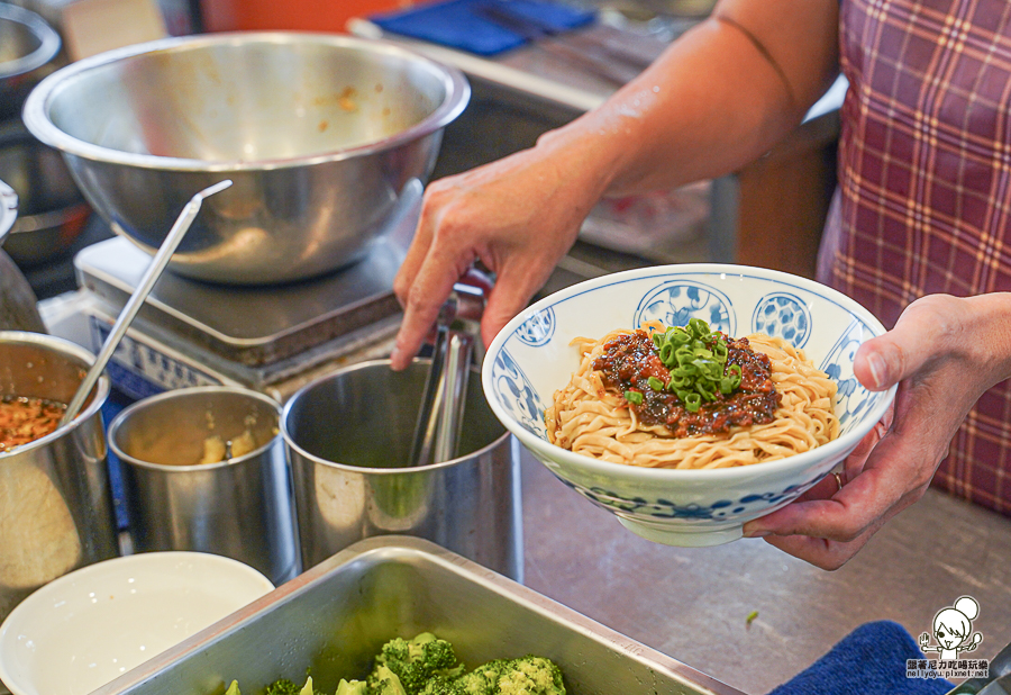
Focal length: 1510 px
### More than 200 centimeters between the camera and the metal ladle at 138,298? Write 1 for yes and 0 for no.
0

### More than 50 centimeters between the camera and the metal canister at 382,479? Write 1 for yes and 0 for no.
1

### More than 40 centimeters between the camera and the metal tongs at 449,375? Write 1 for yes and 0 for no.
1

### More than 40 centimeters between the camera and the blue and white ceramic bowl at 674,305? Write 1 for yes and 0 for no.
1

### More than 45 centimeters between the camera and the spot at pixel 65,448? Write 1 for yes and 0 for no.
1

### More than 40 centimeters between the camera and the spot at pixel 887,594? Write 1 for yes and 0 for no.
1

